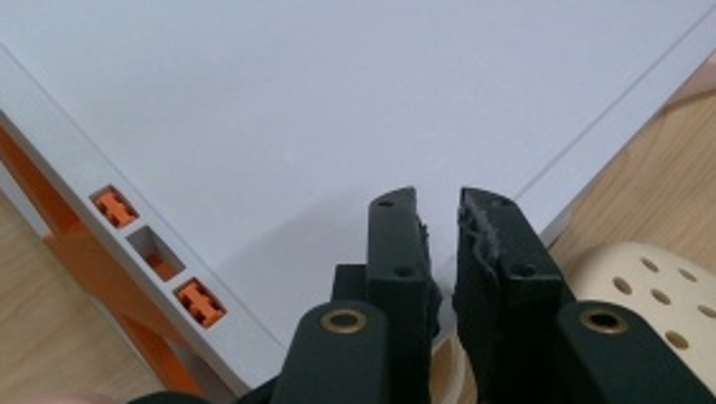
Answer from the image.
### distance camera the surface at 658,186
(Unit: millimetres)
Roughly 368 mm.

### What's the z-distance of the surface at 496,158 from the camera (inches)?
5.7 in.

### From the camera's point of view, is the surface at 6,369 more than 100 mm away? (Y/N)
Y

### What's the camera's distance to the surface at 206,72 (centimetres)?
It's roughly 15.1 cm from the lens.

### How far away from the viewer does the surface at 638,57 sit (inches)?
Maybe 6.9 in.

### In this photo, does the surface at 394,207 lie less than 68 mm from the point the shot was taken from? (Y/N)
N

